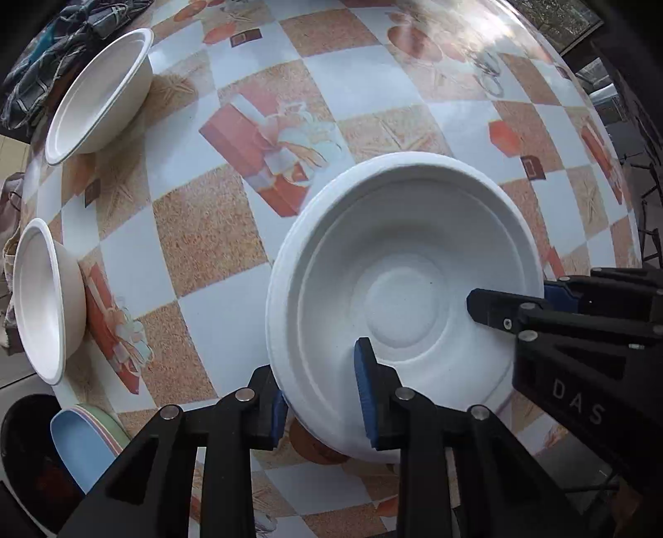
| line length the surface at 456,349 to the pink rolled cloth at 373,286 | Not found |
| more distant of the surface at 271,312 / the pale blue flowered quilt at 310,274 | No pale blue flowered quilt in view |
